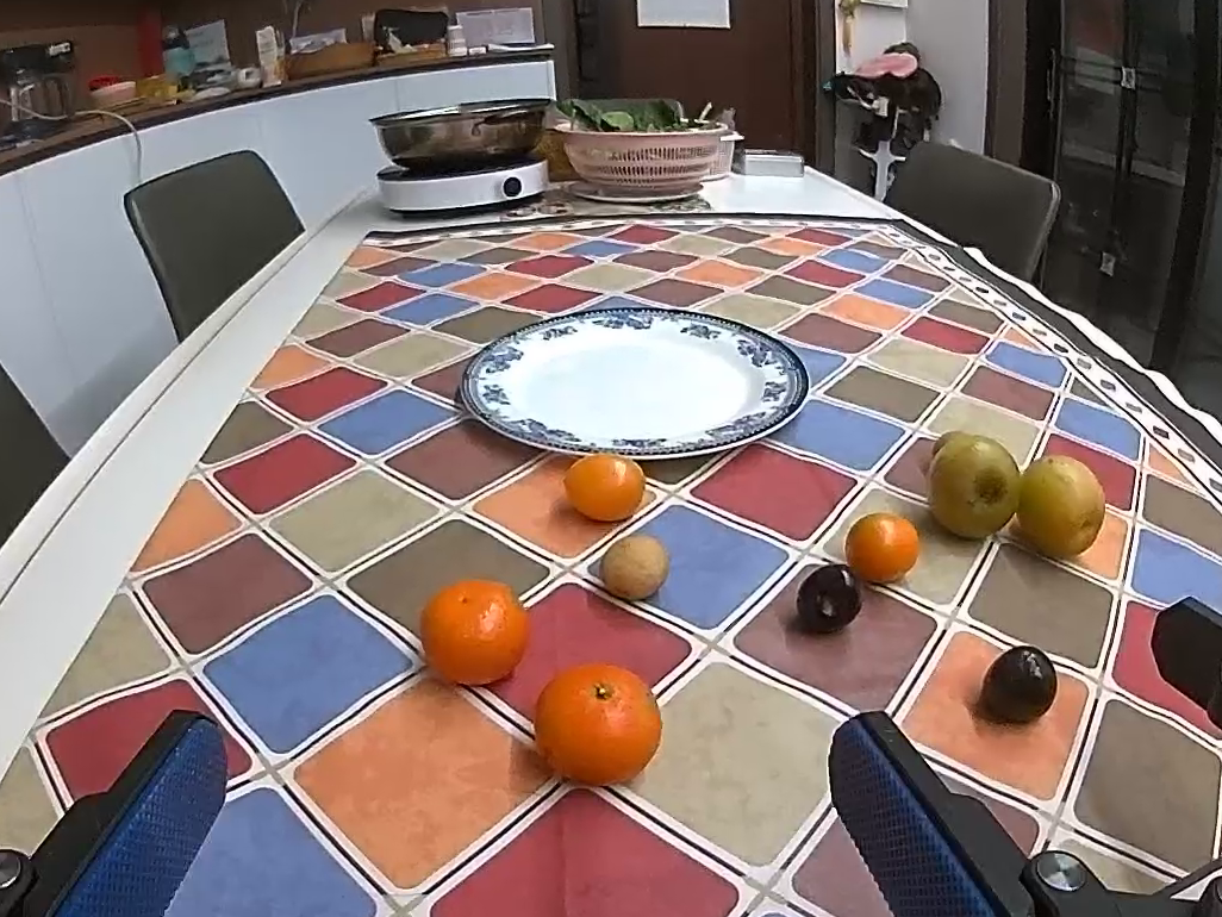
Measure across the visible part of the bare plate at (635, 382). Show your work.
Actual size ≈ 21.9 cm
Opposite edges: (464, 368), (804, 397)
Size in pixels = √((804 - 464)² + (397 - 368)²) = 341 px
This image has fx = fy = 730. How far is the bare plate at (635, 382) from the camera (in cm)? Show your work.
Depth = focal length × actual size / size in pixels = 730 × 21.9 / 341 = 46.9 cm
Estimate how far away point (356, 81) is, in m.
1.836
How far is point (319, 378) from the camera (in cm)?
52.7
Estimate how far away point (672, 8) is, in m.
2.080
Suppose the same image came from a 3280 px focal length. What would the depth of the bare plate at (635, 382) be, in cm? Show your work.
Depth = focal length × actual size / size in pixels = 3280 × 21.9 / 341 = 210.7 cm
